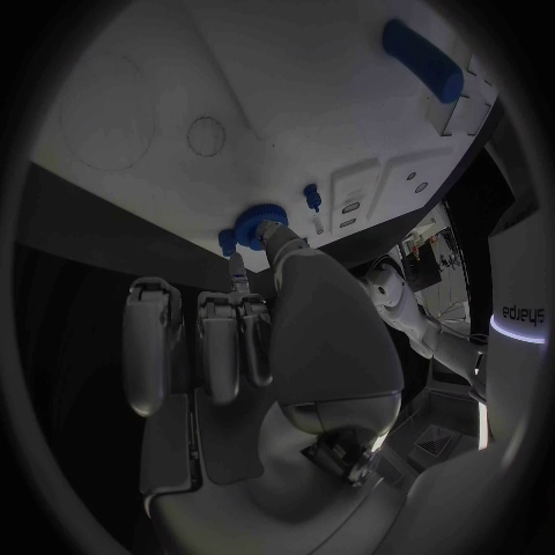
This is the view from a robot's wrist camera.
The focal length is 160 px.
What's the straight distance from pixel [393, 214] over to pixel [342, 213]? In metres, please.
0.141 m

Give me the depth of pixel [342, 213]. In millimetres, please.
181 mm

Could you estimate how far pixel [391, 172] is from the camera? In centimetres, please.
12.4 cm

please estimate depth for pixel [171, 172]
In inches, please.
3.3 in

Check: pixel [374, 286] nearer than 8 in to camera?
nope

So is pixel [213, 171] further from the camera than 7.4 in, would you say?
nope

